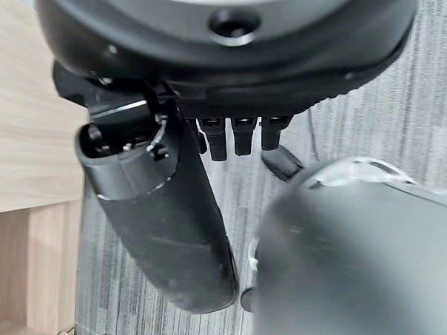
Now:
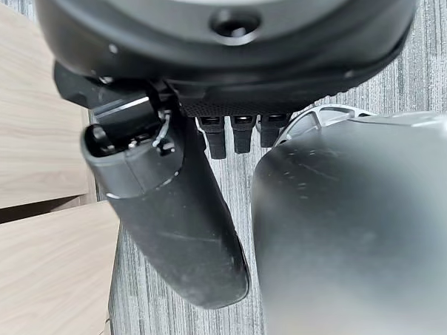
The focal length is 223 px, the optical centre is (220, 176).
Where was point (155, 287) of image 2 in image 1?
[126, 303]
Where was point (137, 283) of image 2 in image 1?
[109, 296]
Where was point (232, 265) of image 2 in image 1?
on the gripper
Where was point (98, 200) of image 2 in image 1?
[86, 206]
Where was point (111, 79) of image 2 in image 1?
on the gripper
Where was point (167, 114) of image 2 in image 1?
on the gripper
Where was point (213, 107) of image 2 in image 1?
on the gripper
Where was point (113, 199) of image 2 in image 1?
on the gripper
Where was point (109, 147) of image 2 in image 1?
on the gripper
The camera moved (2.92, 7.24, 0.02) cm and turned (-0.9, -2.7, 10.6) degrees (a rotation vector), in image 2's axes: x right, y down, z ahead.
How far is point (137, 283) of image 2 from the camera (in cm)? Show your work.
Same point in image 1: (109, 296)
Lens distortion: small
Corrected for the turn = (109, 296) rotated by (0.9, 2.7, -10.6) degrees = (145, 306)
Disparity in y = 306 − 283 = 23 px
Pixels from centre = 306 − 176 = 130 px
Depth = (focal length × move down − pixels from centre × move ahead) ÷ disparity = (223 × 7.24 − 130 × 0.02) ÷ 23 = (1614.52 − 2.6) ÷ 23 = 1611.92 ÷ 23 = 70.1 cm
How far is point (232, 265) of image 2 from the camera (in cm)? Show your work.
Same point in image 1: it moves with the camera, so can't triangulate
Estimated depth ≈ 9.2 cm
